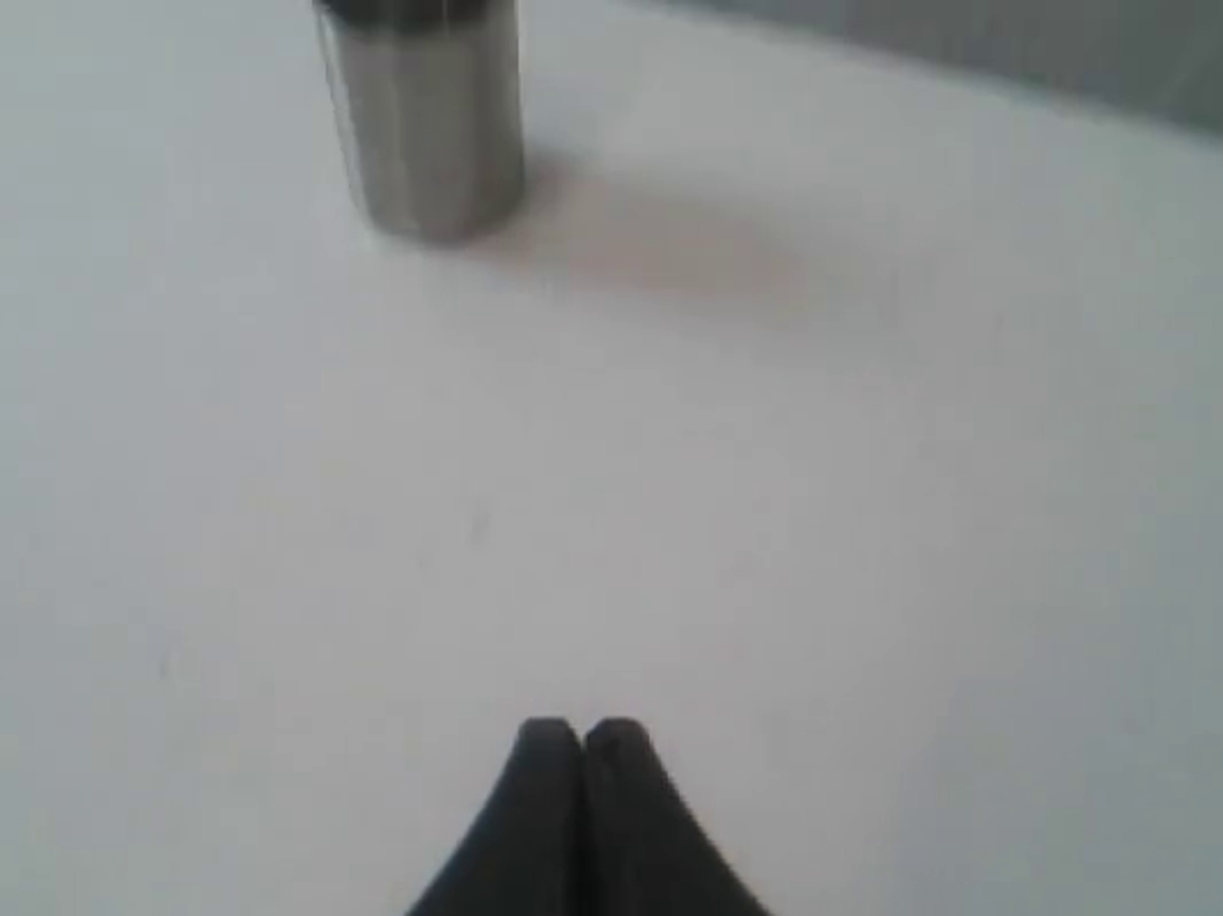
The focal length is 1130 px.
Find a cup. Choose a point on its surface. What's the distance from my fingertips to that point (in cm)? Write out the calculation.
Where the fingertips would meet: at (580, 801), depth ≈ 12.0 cm
Cup: at (425, 118), depth ≈ 39.4 cm
Ahead = object depth - fingertip depth = 39.4 - 12.0 = 27.4 cm
Right of the fingertips ≈ -5.0 cm
Down from the fingertips ≈ -16.5 cm
Distance = sqrt(ahead^2 + right^2 + down^2) = sqrt(27.4^2 + (-5.0)^2 + (-16.5)^2) = 32.4 cm
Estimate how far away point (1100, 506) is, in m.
0.368
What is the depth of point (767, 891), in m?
0.289
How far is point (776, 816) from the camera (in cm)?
30.2
